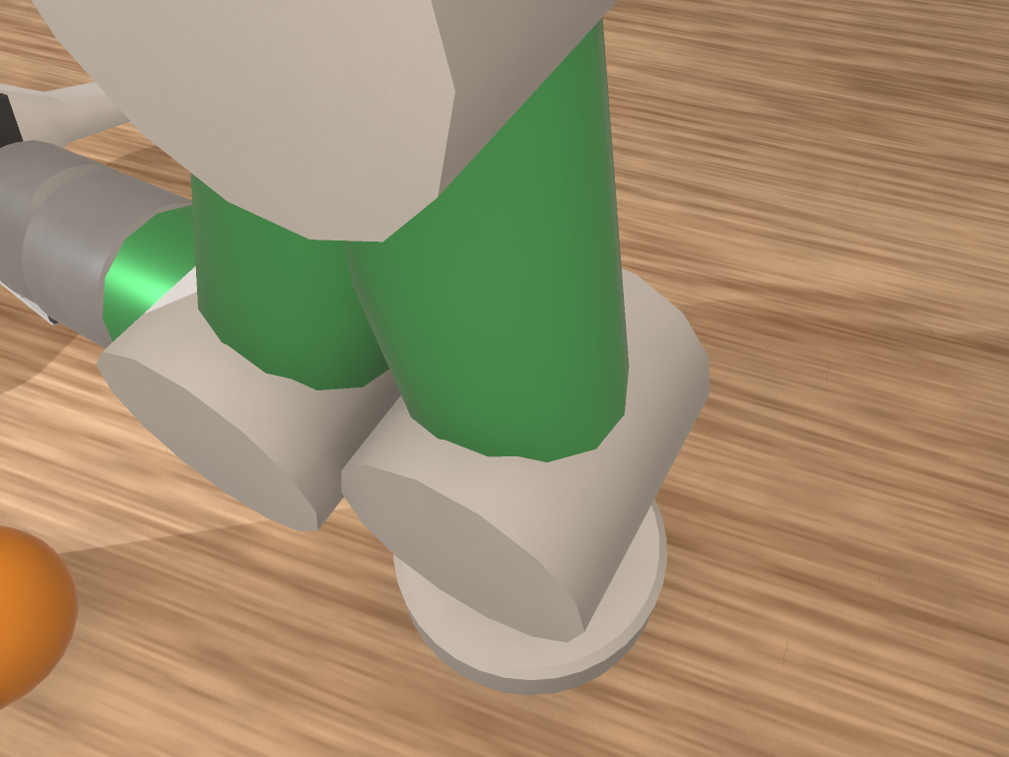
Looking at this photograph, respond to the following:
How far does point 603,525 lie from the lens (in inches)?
9.39

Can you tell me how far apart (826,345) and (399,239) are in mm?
359

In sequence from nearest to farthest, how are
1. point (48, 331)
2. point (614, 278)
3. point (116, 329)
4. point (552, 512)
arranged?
1. point (614, 278)
2. point (552, 512)
3. point (116, 329)
4. point (48, 331)

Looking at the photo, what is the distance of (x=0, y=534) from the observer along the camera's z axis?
1.084 ft

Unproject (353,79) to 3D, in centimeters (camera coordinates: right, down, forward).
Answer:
(-2.2, -4.3, 11.2)

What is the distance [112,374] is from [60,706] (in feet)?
0.596

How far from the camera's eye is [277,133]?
0.132m

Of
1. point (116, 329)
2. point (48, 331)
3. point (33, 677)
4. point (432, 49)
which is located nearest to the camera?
point (432, 49)

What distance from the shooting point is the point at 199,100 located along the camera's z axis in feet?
0.450

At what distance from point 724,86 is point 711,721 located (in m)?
0.464

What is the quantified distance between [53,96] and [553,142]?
1.480 ft

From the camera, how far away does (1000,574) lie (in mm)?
376

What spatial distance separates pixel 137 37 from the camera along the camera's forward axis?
0.133m

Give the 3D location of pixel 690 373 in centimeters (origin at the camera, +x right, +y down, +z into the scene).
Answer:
(6.5, -0.2, 27.1)

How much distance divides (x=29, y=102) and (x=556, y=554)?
0.434 m

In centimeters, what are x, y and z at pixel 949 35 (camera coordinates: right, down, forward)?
(36.4, -28.0, 63.3)

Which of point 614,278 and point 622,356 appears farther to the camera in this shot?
point 622,356

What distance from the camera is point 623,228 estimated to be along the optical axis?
51.4 cm

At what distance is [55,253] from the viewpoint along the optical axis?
311 millimetres

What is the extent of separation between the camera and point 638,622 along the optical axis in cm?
33.3

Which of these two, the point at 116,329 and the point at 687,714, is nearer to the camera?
the point at 116,329

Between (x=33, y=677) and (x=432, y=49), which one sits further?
(x=33, y=677)

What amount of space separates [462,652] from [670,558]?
11.8 centimetres
